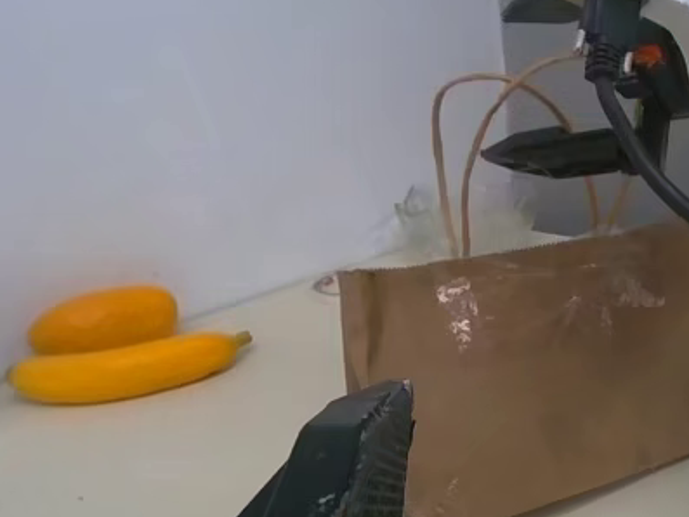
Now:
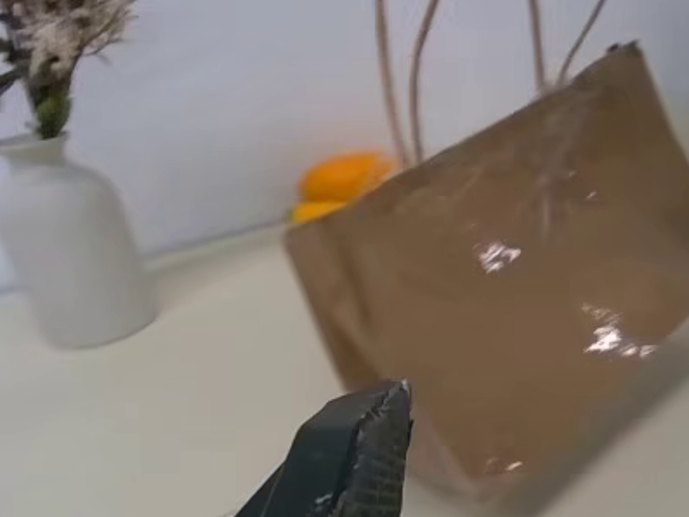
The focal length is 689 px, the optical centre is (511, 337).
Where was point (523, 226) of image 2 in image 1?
moved
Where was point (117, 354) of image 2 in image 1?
out of view
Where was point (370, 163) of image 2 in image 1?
[119, 301]
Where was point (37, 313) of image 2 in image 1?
out of view
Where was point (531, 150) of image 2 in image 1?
moved
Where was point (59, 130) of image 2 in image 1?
out of view
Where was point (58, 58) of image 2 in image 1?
out of view
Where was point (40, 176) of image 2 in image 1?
out of view
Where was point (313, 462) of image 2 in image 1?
on the gripper
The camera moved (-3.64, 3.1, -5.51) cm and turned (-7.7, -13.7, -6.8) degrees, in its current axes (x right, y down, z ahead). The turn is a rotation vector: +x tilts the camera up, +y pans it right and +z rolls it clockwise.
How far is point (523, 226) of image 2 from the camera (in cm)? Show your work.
Same point in image 1: it moved, so can't triangulate
Depth ≈ 30.4 cm
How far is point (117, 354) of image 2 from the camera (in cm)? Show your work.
Same point in image 1: out of view, so can't triangulate
Depth ≈ 47.7 cm
